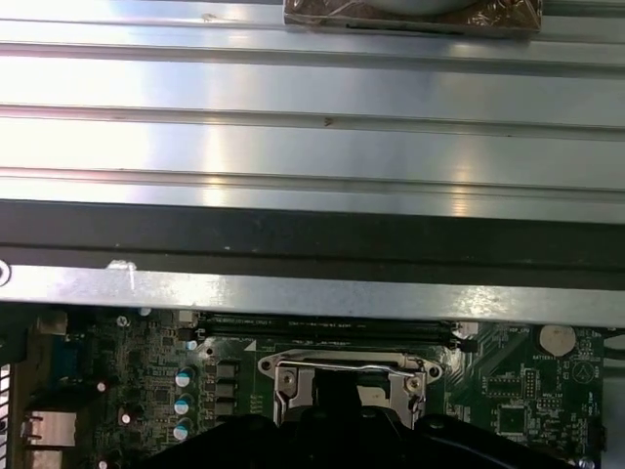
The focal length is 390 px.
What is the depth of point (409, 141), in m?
0.243
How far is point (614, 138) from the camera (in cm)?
24.0
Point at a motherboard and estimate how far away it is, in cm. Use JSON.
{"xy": [166, 375], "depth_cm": 21.6}
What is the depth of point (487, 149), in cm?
24.2
